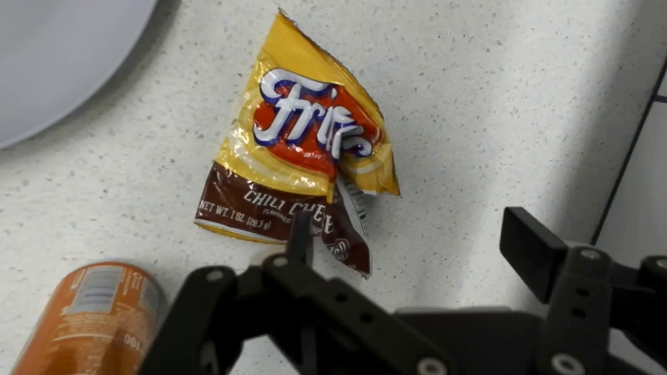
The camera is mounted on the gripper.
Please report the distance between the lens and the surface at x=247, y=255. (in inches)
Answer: 10.1 inches.
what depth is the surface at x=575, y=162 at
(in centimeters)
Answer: 32.8 centimeters.
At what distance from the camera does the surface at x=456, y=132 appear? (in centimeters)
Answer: 27.6 centimeters.
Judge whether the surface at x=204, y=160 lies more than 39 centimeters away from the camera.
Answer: No.
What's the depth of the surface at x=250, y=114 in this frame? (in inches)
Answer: 8.5 inches.
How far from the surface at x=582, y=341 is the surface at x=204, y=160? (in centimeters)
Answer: 20.1 centimeters.
